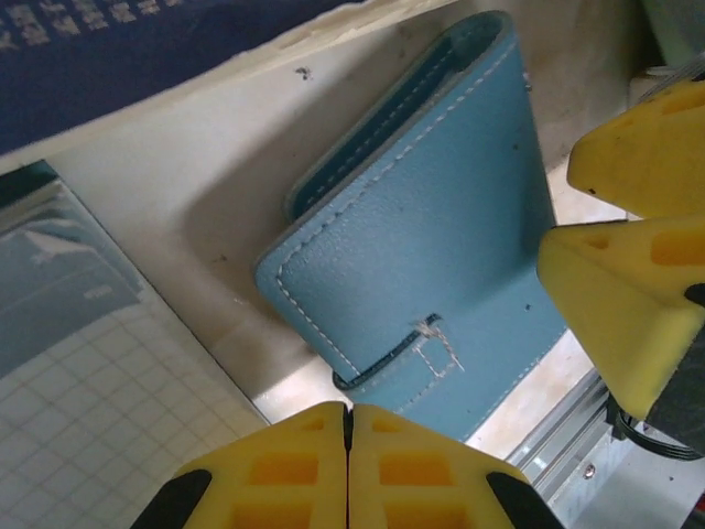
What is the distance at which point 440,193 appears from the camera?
9.0cm

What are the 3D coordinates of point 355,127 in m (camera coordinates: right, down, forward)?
(0.002, -0.030, 0.092)

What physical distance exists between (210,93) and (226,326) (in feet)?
0.150

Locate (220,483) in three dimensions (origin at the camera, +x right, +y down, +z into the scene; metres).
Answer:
(-0.018, 0.031, 0.061)

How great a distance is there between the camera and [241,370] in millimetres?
97

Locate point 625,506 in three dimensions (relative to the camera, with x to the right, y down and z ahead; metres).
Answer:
(0.239, 0.203, 0.366)

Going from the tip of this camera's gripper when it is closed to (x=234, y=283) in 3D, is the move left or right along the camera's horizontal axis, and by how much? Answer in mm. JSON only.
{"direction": "left", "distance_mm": 24}

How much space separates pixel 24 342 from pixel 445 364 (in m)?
0.089

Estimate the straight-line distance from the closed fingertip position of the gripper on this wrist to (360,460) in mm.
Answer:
27

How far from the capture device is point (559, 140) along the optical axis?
144 millimetres

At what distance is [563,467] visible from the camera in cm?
24.2

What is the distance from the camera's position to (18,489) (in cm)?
7.4

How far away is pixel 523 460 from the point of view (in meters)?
0.208

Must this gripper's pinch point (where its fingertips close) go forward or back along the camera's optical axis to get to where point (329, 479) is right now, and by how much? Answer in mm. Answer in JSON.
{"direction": "back", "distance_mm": 32}

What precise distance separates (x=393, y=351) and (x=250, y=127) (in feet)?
0.186

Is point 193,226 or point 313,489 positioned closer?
point 313,489

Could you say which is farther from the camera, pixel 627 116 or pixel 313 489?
pixel 627 116

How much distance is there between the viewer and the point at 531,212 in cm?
11.0

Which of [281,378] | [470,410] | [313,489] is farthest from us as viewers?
[470,410]

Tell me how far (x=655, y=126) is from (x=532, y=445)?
15.9 cm

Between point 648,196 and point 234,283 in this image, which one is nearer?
point 234,283

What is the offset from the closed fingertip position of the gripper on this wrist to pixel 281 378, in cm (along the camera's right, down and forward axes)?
(-1.6, -0.8, 1.0)

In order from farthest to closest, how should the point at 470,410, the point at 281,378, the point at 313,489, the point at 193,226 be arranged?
the point at 470,410 → the point at 281,378 → the point at 193,226 → the point at 313,489

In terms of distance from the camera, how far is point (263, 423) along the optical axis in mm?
103

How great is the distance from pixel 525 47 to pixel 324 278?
0.092 m

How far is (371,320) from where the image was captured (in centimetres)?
9.2
